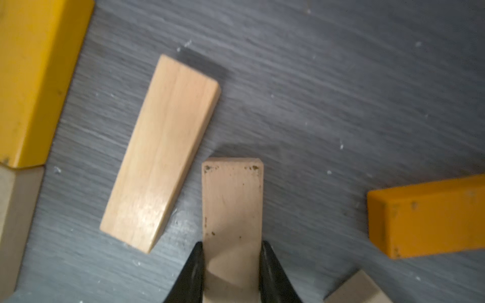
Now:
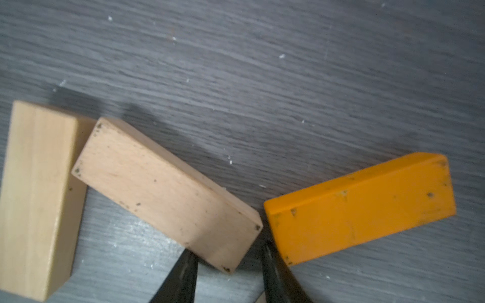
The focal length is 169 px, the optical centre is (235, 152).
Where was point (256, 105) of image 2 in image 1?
[380, 92]
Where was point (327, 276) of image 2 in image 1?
[417, 278]
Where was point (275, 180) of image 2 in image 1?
[384, 171]
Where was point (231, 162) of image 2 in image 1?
[342, 147]
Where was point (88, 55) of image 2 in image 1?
[217, 18]
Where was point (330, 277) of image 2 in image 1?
[421, 278]
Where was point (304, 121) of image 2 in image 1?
[427, 115]
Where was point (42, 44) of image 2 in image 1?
[174, 1]
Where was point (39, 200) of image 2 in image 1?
[164, 153]
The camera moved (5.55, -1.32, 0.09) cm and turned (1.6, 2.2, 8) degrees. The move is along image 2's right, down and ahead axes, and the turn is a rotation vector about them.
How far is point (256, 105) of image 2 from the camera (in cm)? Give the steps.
Match in image 1: (380, 92)
Lens distortion: small
Without the rotation = (380, 92) rotated by (-1.6, -2.2, -8) degrees = (359, 81)
Shift in x = 359 - 256 = 103 px
Pixels from centre = 359 - 235 = 124 px
Depth = (focal length · move right - pixels from centre · move ahead) / shift = (169 · 5.55 - 124 · 0.09) / 103 = (937.95 - 11.16) / 103 = 926.79 / 103 = 9.0 cm
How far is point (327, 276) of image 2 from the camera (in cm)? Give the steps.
Match in image 1: (417, 278)
Lens distortion: small, but non-square pixels can throw off triangulation
Depth by eye ≈ 9.8 cm
